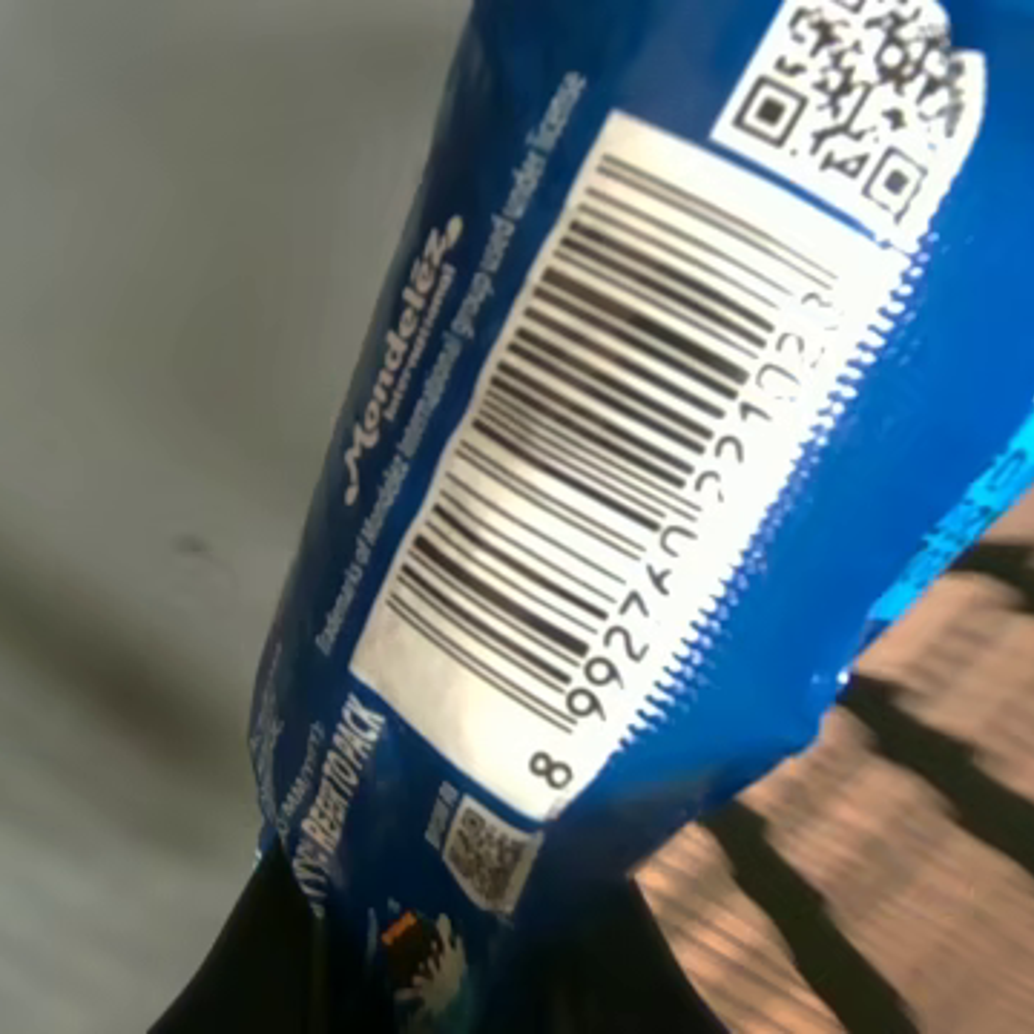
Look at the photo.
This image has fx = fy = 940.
(1) What's the actual width across the barcode @ (x=693, y=303) (cm)?
Solution: 1.8 centimeters.
(2) What depth does the camera see the barcode @ (x=693, y=303) at?
A. 7.4 centimeters
B. 15.9 centimeters
C. 5.1 centimeters
D. 10.9 centimeters
Solution: C. 5.1 centimeters
(3) What's the real length of the barcode @ (x=693, y=303), longest dimension?
A. 2.7 centimeters
B. 8.1 centimeters
C. 3.9 centimeters
D. 5.6 centimeters
Solution: C. 3.9 centimeters
